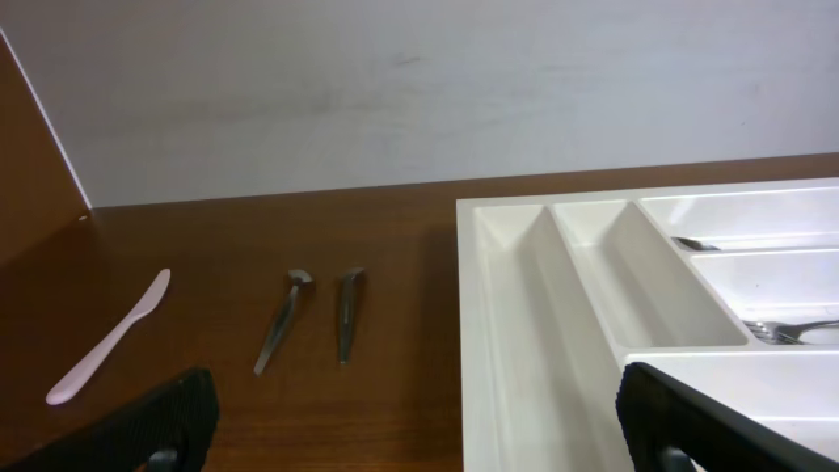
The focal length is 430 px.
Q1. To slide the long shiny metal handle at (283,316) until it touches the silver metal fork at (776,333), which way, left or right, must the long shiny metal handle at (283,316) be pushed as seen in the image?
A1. right

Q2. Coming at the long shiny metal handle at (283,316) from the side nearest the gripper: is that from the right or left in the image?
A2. right

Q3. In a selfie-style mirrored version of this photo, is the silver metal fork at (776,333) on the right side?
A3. no

